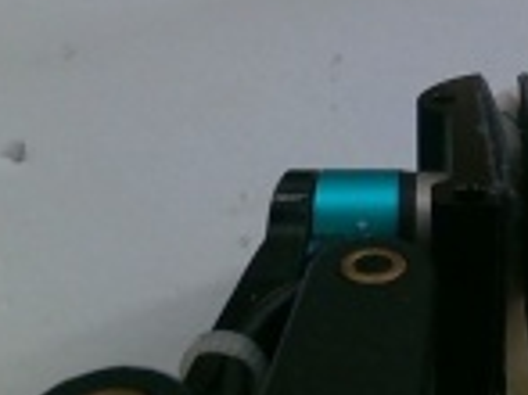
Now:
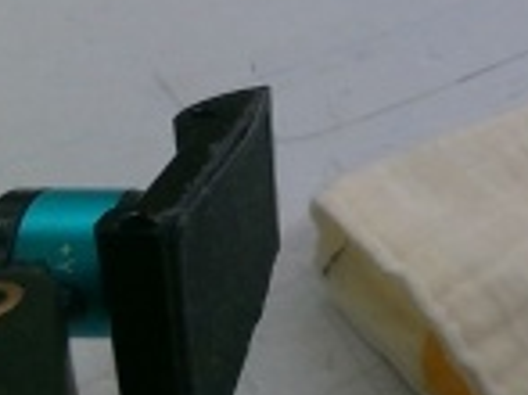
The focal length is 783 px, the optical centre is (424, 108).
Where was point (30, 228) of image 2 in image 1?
on the gripper
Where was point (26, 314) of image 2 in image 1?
on the gripper
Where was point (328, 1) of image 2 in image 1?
out of view
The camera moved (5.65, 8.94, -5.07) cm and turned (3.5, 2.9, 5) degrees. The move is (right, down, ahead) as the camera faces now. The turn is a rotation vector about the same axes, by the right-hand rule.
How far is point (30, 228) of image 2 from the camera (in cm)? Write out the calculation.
In image 1: it moves with the camera, so can't triangulate
Depth by eye ≈ 7.5 cm
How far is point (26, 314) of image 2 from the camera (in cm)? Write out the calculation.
In image 1: it moves with the camera, so can't triangulate
Depth by eye ≈ 6.2 cm
